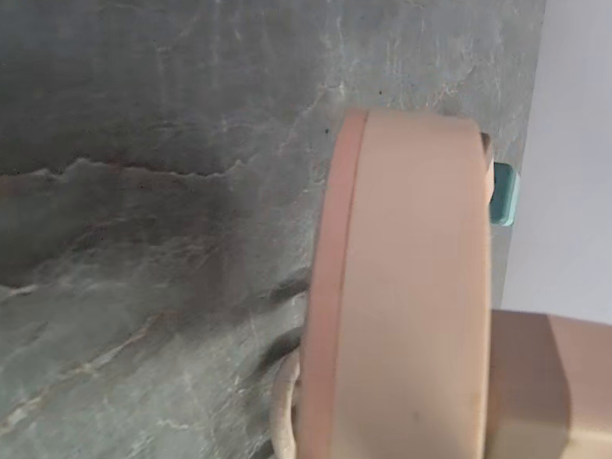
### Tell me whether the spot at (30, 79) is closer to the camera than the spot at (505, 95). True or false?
true

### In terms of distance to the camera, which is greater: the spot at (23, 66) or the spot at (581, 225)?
It would be the spot at (581, 225).

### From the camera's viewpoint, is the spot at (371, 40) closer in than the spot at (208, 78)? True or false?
false

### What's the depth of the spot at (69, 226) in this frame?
I'd estimate 11.6 cm.

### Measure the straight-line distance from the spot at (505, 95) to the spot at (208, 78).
approx 33.7 cm

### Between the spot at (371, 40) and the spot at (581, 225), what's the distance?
About 43.2 cm apart.

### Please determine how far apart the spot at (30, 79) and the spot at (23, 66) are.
Estimated: 0.2 cm.

